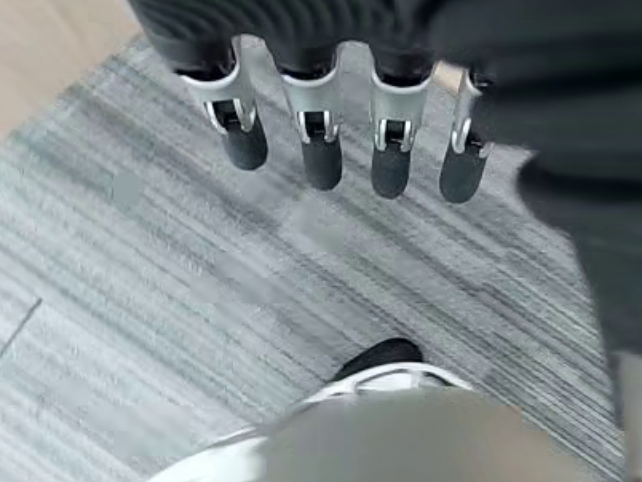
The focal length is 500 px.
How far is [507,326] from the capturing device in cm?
59.4

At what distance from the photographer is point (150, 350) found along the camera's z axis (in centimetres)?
63.0

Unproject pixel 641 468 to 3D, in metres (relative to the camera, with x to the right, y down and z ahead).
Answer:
(0.039, 0.028, 0.057)

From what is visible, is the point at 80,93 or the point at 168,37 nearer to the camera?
the point at 168,37

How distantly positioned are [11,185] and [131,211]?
15.9 cm

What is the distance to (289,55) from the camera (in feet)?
0.40

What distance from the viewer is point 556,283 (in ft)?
1.96

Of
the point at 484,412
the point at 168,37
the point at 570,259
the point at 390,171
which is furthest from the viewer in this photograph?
the point at 570,259

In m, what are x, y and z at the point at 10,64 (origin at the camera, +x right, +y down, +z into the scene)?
(-0.322, -0.180, 0.580)

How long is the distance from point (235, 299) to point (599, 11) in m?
0.61

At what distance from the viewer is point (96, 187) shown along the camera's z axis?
26.54 inches

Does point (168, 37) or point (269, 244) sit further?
point (269, 244)

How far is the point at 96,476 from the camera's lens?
0.61 m

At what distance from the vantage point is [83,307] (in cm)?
64.8

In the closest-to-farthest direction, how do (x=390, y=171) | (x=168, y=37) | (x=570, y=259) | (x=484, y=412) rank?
(x=168, y=37) → (x=484, y=412) → (x=390, y=171) → (x=570, y=259)

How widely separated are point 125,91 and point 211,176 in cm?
15.7

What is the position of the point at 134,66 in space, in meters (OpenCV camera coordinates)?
(-0.234, -0.218, 0.697)

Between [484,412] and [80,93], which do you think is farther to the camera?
[80,93]

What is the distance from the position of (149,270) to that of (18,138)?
0.24 metres

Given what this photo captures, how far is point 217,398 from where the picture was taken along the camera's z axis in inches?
24.08

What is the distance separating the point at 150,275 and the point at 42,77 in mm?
246

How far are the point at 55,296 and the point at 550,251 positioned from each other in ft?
2.03

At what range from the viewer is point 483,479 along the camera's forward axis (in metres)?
0.10
